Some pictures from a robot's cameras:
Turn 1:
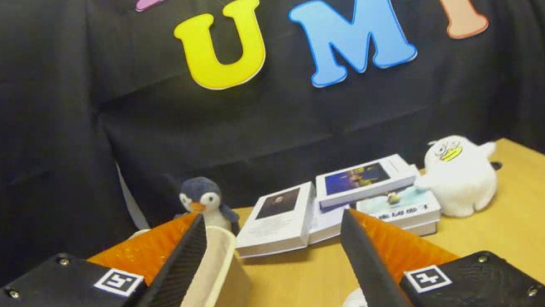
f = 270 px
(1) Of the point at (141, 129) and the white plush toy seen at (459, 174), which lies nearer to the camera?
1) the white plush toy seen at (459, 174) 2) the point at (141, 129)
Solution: 1) the white plush toy seen at (459, 174)
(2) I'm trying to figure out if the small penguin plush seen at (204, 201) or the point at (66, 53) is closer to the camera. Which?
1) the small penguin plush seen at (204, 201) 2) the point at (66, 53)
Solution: 1) the small penguin plush seen at (204, 201)
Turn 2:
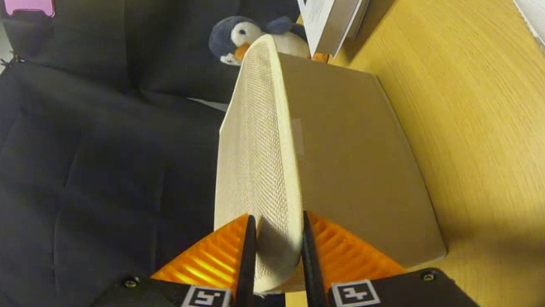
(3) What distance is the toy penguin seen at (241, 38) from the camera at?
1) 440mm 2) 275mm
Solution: 1) 440mm
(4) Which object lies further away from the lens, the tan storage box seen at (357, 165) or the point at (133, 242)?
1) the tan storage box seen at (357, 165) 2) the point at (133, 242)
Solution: 2) the point at (133, 242)
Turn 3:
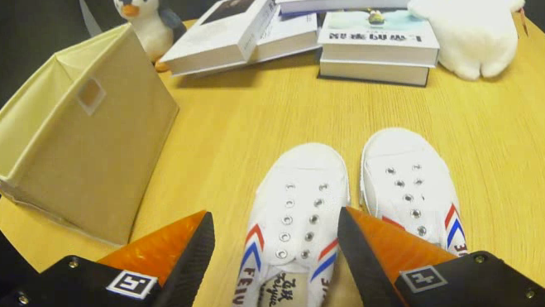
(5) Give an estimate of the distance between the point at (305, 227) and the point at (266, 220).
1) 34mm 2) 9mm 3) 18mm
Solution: 1) 34mm
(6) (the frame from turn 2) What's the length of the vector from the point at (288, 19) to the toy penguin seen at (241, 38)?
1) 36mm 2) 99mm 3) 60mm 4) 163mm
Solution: 2) 99mm
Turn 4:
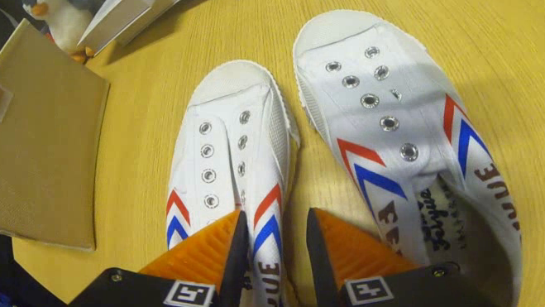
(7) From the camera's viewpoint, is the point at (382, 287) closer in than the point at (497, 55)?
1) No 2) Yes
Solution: 2) Yes
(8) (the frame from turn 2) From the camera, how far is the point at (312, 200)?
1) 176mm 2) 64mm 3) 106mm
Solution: 1) 176mm
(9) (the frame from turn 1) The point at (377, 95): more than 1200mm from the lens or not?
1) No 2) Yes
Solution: 1) No
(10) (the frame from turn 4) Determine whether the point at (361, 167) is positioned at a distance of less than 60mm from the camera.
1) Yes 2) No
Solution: 2) No
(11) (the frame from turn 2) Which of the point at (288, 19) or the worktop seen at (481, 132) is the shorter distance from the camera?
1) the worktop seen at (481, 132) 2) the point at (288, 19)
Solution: 1) the worktop seen at (481, 132)
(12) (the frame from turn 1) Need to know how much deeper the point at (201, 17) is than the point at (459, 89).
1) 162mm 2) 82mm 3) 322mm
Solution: 1) 162mm
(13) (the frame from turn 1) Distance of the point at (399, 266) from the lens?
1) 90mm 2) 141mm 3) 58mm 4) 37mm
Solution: 1) 90mm
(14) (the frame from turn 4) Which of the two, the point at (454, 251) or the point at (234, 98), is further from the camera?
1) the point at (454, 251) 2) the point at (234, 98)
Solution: 2) the point at (234, 98)
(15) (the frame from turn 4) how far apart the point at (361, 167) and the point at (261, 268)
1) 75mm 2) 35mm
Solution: 1) 75mm
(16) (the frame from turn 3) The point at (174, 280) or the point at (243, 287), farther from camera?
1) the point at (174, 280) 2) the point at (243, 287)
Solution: 2) the point at (243, 287)
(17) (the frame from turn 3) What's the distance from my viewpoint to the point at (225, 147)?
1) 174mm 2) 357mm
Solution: 2) 357mm
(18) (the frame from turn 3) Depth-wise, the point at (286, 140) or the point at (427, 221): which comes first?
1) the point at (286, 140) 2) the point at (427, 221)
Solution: 2) the point at (427, 221)
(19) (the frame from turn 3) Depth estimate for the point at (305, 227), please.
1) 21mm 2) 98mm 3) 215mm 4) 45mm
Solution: 3) 215mm
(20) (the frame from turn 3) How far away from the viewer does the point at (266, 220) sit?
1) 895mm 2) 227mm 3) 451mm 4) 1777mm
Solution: 2) 227mm
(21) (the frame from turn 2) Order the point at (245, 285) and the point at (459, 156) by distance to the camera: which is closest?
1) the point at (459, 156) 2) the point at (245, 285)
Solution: 2) the point at (245, 285)
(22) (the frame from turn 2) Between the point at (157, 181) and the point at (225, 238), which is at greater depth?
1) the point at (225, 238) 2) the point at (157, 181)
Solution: 2) the point at (157, 181)
